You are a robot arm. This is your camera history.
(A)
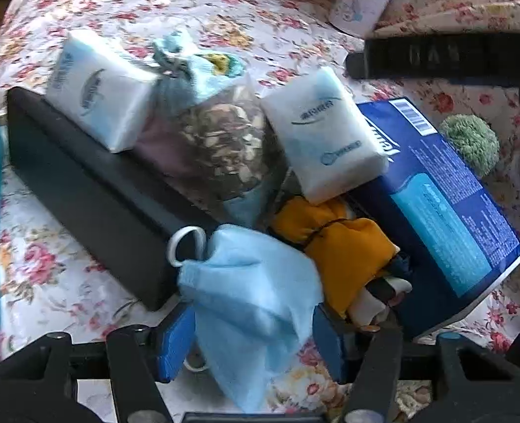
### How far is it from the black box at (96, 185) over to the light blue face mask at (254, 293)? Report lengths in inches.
4.0 inches

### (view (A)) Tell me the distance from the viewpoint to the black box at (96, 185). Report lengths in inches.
7.1 inches

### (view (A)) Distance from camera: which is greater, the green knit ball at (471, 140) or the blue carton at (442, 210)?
The green knit ball

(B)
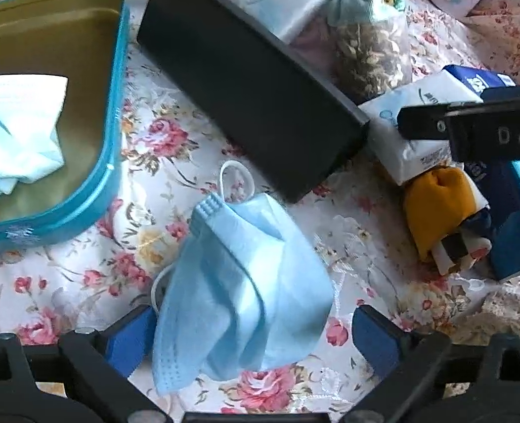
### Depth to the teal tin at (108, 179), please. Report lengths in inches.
6.6 inches

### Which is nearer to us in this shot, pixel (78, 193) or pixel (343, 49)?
Pixel (78, 193)

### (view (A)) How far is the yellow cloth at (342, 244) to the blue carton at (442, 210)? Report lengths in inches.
2.9 inches

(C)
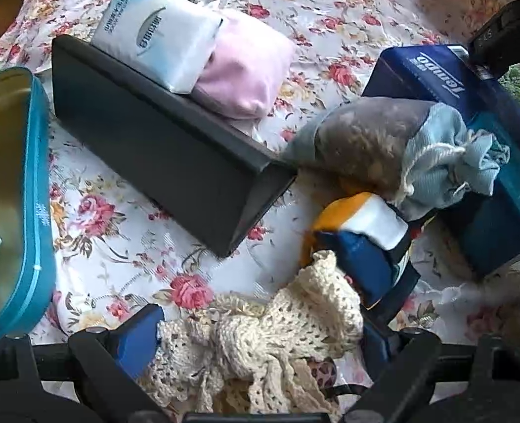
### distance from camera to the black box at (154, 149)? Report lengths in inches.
7.5 inches

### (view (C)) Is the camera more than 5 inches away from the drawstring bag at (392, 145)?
Yes

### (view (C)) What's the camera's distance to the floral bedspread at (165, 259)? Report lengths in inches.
8.0 inches

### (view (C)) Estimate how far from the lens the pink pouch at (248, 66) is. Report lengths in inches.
8.7 inches

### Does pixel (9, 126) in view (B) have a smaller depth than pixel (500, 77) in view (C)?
Yes

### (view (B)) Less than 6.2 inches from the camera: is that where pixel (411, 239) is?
No

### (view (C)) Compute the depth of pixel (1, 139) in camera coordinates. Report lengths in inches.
9.2 inches

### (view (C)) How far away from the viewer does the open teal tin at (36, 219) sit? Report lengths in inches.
6.9 inches

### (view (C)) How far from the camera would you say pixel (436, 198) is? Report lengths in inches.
6.7 inches

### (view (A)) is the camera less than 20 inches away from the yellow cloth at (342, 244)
Yes

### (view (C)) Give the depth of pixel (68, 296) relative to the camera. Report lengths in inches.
7.0 inches

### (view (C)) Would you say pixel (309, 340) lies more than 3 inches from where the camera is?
Yes

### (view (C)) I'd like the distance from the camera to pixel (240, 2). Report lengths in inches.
13.0 inches

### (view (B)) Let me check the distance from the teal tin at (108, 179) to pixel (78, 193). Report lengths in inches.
0.8 inches

